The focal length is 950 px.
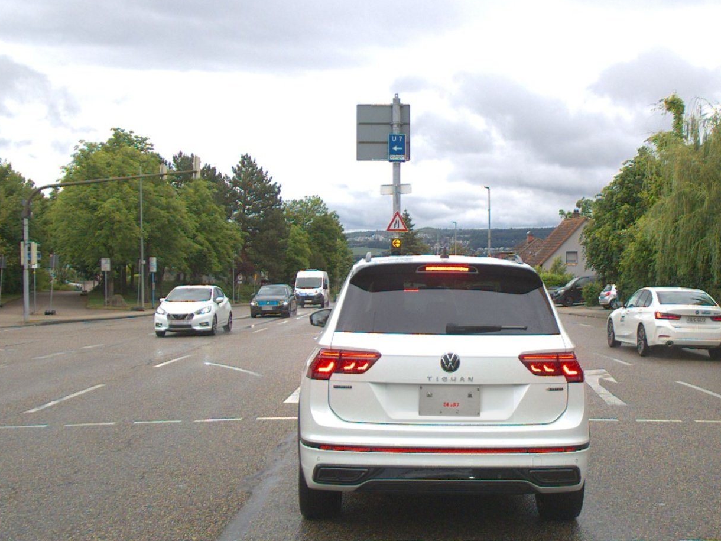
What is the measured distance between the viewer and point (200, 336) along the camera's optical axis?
27.9m

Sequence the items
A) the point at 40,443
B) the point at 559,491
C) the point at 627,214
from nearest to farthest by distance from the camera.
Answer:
the point at 559,491 → the point at 40,443 → the point at 627,214

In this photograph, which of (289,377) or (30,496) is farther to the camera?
(289,377)

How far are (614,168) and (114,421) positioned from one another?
41.2 m

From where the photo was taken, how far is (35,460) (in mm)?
8668

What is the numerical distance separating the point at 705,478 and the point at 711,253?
25624 mm

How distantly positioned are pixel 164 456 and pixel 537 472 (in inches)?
170

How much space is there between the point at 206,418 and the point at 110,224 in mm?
50658

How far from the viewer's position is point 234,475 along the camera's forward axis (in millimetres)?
7549

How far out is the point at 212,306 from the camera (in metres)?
29.2

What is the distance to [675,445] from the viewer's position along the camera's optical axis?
9.01 m

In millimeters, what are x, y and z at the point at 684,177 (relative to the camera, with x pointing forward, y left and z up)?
(34282, -11883, 3263)

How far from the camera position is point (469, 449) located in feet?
17.3

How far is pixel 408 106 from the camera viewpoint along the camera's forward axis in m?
35.7

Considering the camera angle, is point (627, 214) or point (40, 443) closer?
point (40, 443)

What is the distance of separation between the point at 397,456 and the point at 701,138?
31155mm

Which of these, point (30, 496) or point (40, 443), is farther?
point (40, 443)

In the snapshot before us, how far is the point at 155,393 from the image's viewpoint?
13415 mm

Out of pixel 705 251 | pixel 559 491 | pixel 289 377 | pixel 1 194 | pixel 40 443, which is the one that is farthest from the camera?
pixel 1 194

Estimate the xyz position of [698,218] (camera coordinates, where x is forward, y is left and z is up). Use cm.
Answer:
(3204, -1162, 171)

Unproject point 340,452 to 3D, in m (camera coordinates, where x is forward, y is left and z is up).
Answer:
(5.38, 0.11, -0.97)

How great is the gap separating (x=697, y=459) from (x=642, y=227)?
33764mm

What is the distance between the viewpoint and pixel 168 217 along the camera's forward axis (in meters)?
65.3
